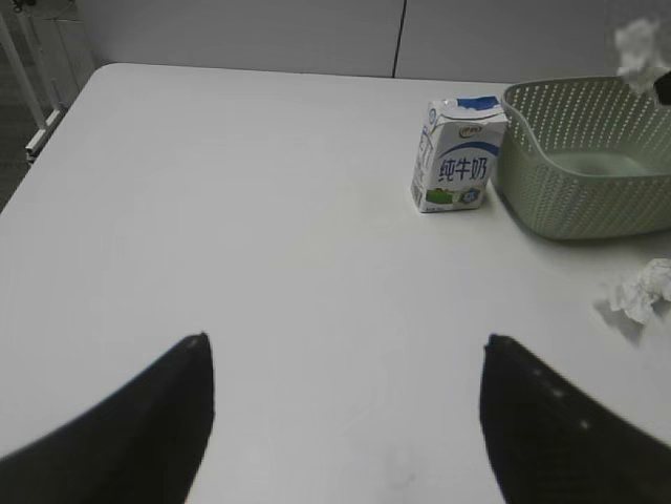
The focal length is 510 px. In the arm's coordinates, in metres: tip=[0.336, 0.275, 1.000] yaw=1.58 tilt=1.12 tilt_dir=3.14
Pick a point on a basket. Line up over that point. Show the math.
Basket: at (587, 201)
Where the gripper would land: below the picture
Error right in the picture ≈ 0.201 m
Error up in the picture ≈ 0.247 m
Picture right, in the arm's axes = (cos(yaw), sin(yaw)) = (cos(1.58), sin(1.58)) = (-0.009, 1.000)
Picture up, in the arm's axes = (-sin(yaw), cos(yaw)) = (-1.000, -0.009)
Move = error right × picture right + error up × picture up = 0.201 × (-0.009, 1.000) + 0.247 × (-1.000, -0.009) = (-0.249, 0.199) m
Goal = tip + move = (0.336, 0.275) + (-0.249, 0.199) = (0.087, 0.474) m
Distance to move = √((-0.249)² + 0.199²) = 0.319 m
Lined up to begin with (within 0.02 m)? 0.319 ≥ 0.02, so no
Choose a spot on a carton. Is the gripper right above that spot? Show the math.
Carton: at (456, 169)
Where the gripper would land: below the picture
Error right in the picture ≈ 0.108 m
Error up in the picture ≈ 0.300 m
Picture right, in the arm's axes = (cos(yaw), sin(yaw)) = (cos(1.58), sin(1.58)) = (-0.009, 1.000)
Picture up, in the arm's axes = (-sin(yaw), cos(yaw)) = (-1.000, -0.009)
Move = error right × picture right + error up × picture up = 0.108 × (-0.009, 1.000) + 0.300 × (-1.000, -0.009) = (-0.301, 0.105) m
Goal = tip + move = (0.336, 0.275) + (-0.301, 0.105) = (0.035, 0.380) m
Distance to move = √((-0.301)² + 0.105²) = 0.319 m
Lined up (within 0.02 m)? 0.319 ≥ 0.02, so no
